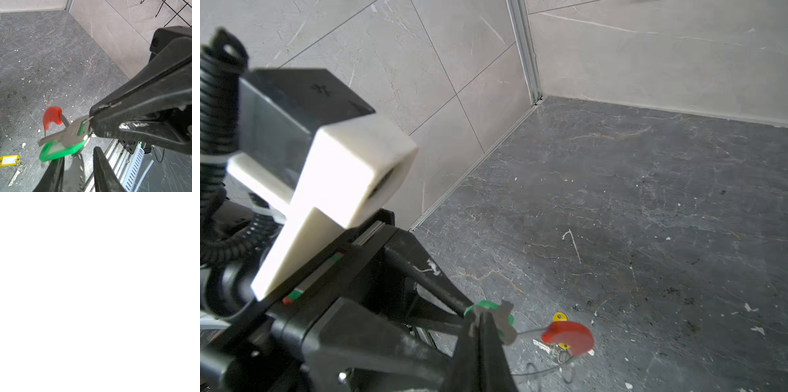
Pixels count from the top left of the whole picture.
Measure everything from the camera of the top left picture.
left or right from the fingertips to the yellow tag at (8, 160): left
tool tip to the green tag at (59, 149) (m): 0.021
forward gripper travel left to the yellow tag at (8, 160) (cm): 12.5
